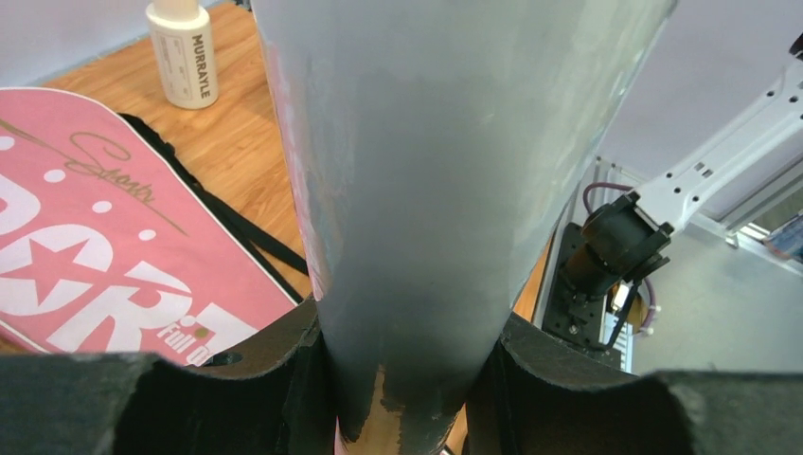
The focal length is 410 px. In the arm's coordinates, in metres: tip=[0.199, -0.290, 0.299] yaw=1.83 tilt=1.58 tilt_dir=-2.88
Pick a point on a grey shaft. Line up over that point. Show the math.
Grey shaft: at (447, 99)
Going straight down, the gripper lands at: (337, 447)
Offset right in the picture ~ -0.016 m, ignoring height (the point only appears right of the landing spot because of the viewpoint)
Offset up in the picture ~ -0.039 m, ignoring height (the point only appears above the landing spot because of the viewpoint)
Picture right, in the arm's axes = (cos(yaw), sin(yaw)) = (cos(1.83), sin(1.83)) = (-0.256, 0.967)
Picture up, in the arm's axes = (-sin(yaw), cos(yaw)) = (-0.967, -0.256)
Move = offset right * picture right + offset up * picture up = -0.016 * (-0.256, 0.967) + (-0.039) * (-0.967, -0.256) = (0.042, -0.005) m
Target = tip + move = (0.199, -0.290) + (0.042, -0.005) = (0.241, -0.295) m
Length of the move = sqrt(0.042**2 + (-0.005)**2) = 0.042 m
Already lined up (within 0.02 m)? 0.042 >= 0.02, so no
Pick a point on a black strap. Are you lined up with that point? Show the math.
Black strap: at (238, 225)
Going straight down, the gripper lands at: (337, 447)
Offset right in the picture ~ -0.140 m
Offset up in the picture ~ 0.228 m
Picture right, in the arm's axes = (cos(yaw), sin(yaw)) = (cos(1.83), sin(1.83)) = (-0.256, 0.967)
Picture up, in the arm's axes = (-sin(yaw), cos(yaw)) = (-0.967, -0.256)
Move = offset right * picture right + offset up * picture up = -0.140 * (-0.256, 0.967) + 0.228 * (-0.967, -0.256) = (-0.185, -0.194) m
Target = tip + move = (0.199, -0.290) + (-0.185, -0.194) = (0.014, -0.484) m
Length of the move = sqrt((-0.185)**2 + (-0.194)**2) = 0.268 m
Lined up (within 0.02 m)? 0.268 >= 0.02, so no
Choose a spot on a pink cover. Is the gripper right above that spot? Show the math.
Pink cover: at (129, 277)
Going straight down, the gripper lands at: (337, 447)
Offset right in the picture ~ -0.220 m
Offset up in the picture ~ 0.138 m
Picture right, in the arm's axes = (cos(yaw), sin(yaw)) = (cos(1.83), sin(1.83)) = (-0.256, 0.967)
Picture up, in the arm's axes = (-sin(yaw), cos(yaw)) = (-0.967, -0.256)
Move = offset right * picture right + offset up * picture up = -0.220 * (-0.256, 0.967) + 0.138 * (-0.967, -0.256) = (-0.077, -0.248) m
Target = tip + move = (0.199, -0.290) + (-0.077, -0.248) = (0.122, -0.538) m
Length of the move = sqrt((-0.077)**2 + (-0.248)**2) = 0.260 m
Lined up (within 0.02 m)? 0.260 >= 0.02, so no
